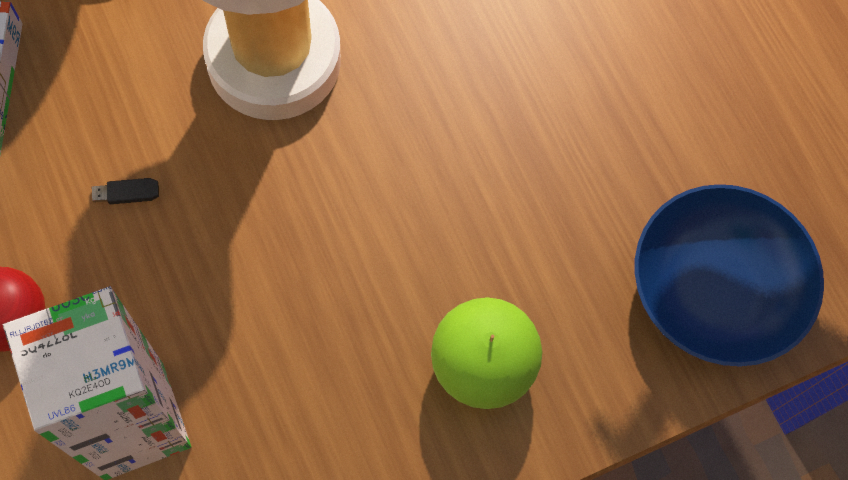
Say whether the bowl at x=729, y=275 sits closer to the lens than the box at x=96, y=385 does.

nope

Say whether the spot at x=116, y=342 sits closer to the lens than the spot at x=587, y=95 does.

yep

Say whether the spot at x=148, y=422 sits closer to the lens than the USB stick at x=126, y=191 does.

yep

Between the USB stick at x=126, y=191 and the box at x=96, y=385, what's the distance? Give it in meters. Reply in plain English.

Roughly 0.275 metres.

